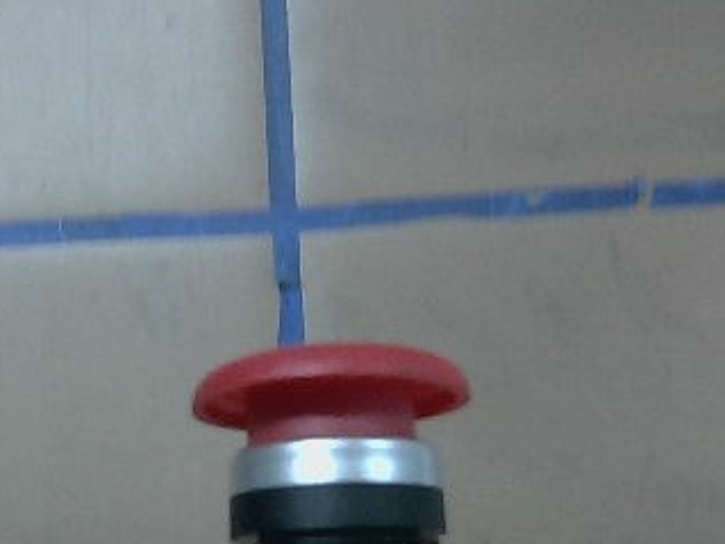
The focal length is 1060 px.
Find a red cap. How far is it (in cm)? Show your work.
Pixel: (310, 392)
Edges: (193, 399), (466, 386)
Apparent span = sqrt((466 - 193)**2 + (399 - 386)**2) = 273 px
True span ~ 3.9 cm
Depth = focal length * true span / apparent span = 1060 * 3.9 / 273 = 15.1 cm
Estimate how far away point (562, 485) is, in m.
0.377
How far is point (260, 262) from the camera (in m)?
0.393
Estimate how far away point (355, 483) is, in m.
0.136
